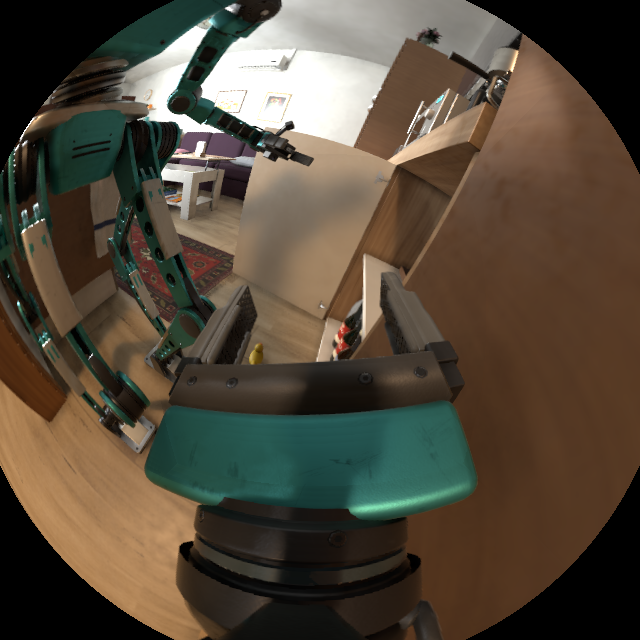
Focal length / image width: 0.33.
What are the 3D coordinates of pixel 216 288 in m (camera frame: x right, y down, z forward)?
(-0.542, -0.165, 1.011)

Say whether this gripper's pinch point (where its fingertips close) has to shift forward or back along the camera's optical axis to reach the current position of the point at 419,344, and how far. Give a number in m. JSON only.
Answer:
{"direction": "back", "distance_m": 0.070}

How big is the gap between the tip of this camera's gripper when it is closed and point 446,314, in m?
0.110

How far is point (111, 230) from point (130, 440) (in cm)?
77.9

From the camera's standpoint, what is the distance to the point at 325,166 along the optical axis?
26.86 inches

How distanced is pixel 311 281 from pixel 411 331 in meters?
0.933

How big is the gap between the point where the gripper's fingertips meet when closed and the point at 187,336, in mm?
336

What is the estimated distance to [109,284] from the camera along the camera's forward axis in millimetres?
661

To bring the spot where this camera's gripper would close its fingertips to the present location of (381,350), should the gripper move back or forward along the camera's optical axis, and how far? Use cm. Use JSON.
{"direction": "forward", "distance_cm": 11.1}

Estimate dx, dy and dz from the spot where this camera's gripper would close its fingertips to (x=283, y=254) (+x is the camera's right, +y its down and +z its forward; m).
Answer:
(-0.171, -0.294, 0.816)

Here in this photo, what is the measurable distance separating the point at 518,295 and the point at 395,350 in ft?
0.277

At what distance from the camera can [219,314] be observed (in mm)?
118

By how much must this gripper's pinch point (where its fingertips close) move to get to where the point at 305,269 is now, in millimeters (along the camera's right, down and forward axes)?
(-65, -219, 822)

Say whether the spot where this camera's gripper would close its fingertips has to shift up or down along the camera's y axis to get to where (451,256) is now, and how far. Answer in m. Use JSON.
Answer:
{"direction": "up", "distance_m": 0.043}

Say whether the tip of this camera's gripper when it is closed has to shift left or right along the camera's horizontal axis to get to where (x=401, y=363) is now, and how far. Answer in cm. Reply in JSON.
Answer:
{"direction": "right", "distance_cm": 3.0}

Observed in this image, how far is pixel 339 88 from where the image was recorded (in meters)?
1.607

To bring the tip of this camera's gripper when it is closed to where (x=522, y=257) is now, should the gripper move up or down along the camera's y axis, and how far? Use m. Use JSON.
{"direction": "up", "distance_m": 0.020}

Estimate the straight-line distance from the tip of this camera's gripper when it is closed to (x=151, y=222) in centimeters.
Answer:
31.0

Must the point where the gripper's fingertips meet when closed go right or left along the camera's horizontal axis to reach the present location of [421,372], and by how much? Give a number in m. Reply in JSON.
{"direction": "right", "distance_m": 0.035}

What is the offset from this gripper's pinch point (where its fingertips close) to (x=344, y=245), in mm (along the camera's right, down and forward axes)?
(106, -294, 695)
